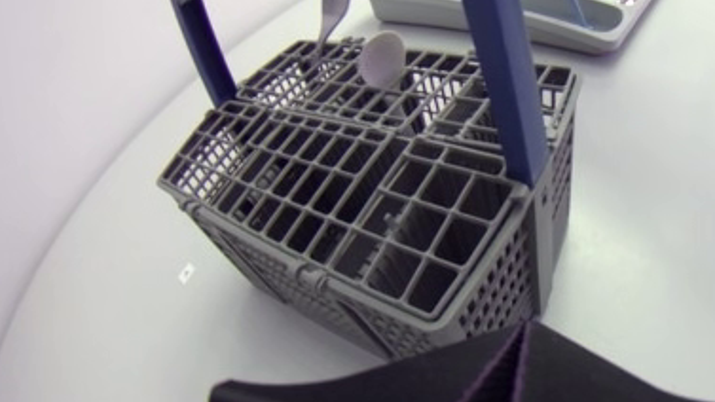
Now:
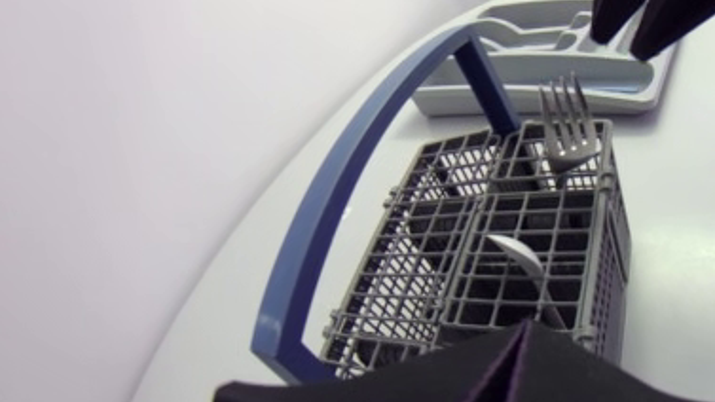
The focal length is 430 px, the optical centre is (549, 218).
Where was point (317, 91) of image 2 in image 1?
out of view
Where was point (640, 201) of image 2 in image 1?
[576, 141]
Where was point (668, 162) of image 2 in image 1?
[615, 110]
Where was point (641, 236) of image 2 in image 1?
[571, 175]
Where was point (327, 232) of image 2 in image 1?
moved
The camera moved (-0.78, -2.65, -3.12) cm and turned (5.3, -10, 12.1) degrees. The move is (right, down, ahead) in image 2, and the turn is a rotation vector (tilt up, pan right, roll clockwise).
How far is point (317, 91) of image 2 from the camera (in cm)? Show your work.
Same point in image 1: out of view, so can't triangulate
Depth by eye ≈ 71.0 cm
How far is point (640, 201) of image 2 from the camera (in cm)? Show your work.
Same point in image 1: (576, 141)
Lens distortion: small
Corrected for the turn = (576, 141) rotated by (-5.3, 10, -12.1) degrees = (639, 168)
Shift in y = 168 − 201 = -33 px
Pixels from centre = 168 − 218 = -50 px
Depth = (focal length × move down − pixels from centre × move ahead) / shift = (430 × (-2.65) − (-50) × (-3.12)) / (-33) = (-1139.5 − 156) / (-33) = -1295.5 / (-33) = 39.3 cm
